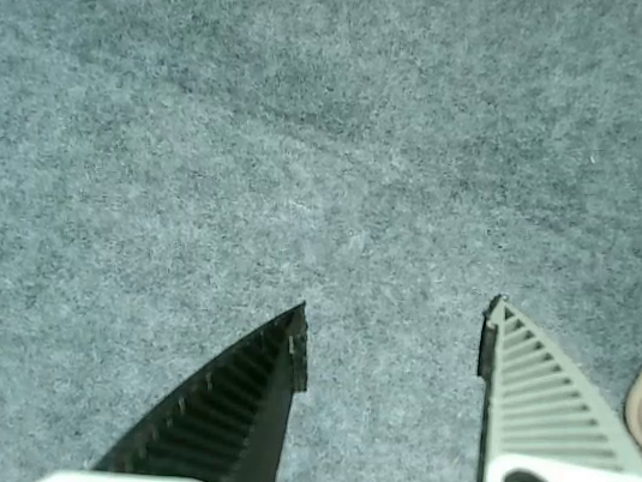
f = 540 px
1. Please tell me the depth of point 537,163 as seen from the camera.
7.4 inches
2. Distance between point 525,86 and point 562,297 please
3.0 inches
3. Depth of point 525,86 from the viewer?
7.3 inches
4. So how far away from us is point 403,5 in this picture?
7.3 inches
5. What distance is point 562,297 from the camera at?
7.6 inches
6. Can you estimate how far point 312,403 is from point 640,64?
6.5 inches
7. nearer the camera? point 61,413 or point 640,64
Point 640,64
